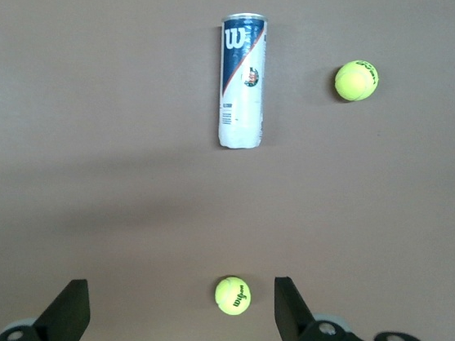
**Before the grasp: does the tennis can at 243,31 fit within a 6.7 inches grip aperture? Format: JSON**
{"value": true}

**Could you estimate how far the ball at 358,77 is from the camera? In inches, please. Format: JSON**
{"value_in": 20.3}

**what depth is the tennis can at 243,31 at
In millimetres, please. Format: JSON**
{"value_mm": 487}

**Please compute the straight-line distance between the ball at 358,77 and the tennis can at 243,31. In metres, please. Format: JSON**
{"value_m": 0.203}

